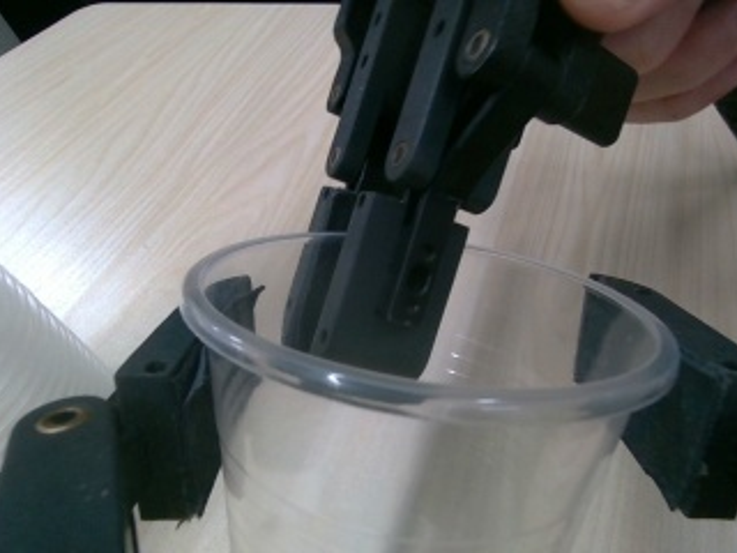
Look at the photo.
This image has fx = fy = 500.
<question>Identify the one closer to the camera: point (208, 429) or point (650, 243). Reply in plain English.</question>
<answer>Point (208, 429) is closest.</answer>
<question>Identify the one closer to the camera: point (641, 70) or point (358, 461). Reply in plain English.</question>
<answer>Point (358, 461) is closest.</answer>
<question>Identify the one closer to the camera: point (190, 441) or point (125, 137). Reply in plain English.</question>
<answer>Point (190, 441) is closest.</answer>
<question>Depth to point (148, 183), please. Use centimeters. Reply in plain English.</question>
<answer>Its depth is about 29.8 cm.</answer>
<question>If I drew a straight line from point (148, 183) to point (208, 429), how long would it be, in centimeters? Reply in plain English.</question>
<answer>Roughly 25.9 cm.</answer>
